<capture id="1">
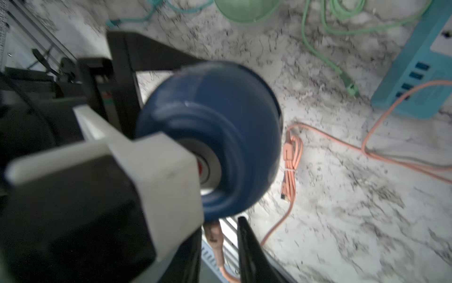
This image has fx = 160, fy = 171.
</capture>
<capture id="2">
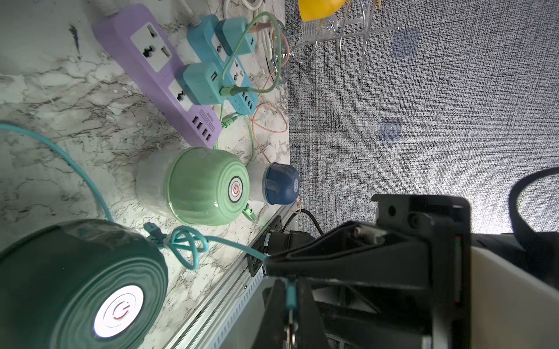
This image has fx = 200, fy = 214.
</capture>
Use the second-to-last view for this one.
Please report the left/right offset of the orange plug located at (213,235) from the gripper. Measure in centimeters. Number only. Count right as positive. -0.4
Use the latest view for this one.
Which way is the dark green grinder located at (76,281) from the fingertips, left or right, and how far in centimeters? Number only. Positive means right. -10.8
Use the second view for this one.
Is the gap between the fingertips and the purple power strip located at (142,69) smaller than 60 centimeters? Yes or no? Yes
